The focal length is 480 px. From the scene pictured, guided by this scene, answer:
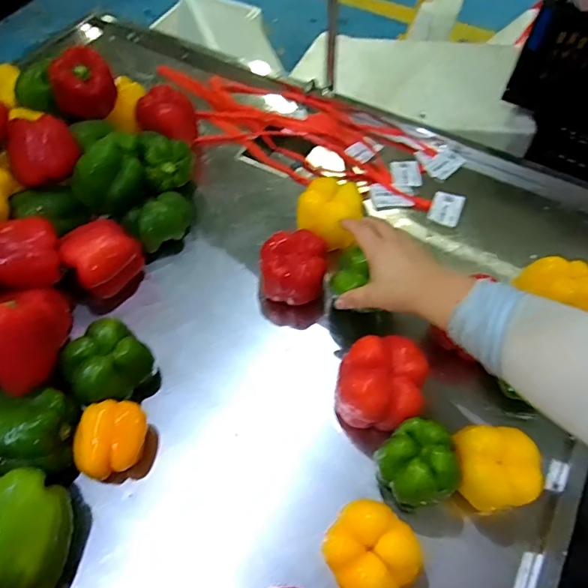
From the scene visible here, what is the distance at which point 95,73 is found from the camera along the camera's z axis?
0.677 m

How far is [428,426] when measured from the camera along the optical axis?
462mm

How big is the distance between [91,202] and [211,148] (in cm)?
24.4

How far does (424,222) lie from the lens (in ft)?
2.322

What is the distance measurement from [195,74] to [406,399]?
2.402 ft

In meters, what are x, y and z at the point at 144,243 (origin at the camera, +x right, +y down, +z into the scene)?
(-0.205, -0.069, 0.658)

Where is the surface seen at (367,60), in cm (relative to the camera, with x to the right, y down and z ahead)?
(18.9, -60.3, 124.1)

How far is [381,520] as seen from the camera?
17.22 inches

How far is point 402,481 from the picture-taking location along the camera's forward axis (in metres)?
0.453

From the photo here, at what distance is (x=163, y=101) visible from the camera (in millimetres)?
742

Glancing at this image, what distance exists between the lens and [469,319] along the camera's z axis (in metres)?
0.412

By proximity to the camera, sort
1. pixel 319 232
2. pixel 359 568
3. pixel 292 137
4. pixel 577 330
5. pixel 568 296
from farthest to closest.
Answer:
pixel 292 137 > pixel 319 232 > pixel 568 296 > pixel 359 568 > pixel 577 330

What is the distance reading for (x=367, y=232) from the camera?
535 mm

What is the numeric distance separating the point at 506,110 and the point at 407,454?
102.0 cm

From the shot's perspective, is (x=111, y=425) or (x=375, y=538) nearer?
(x=375, y=538)

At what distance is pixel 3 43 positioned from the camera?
2.304m

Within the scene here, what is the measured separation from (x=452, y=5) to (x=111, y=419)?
5.347 feet

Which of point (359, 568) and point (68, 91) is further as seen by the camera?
point (68, 91)

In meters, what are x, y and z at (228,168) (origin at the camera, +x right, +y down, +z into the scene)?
(-0.107, -0.204, 0.781)

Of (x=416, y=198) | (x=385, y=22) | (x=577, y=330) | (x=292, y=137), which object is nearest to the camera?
(x=577, y=330)

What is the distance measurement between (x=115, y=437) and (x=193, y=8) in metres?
1.241

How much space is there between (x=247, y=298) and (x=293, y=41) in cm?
225.8

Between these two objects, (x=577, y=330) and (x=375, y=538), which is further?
(x=375, y=538)
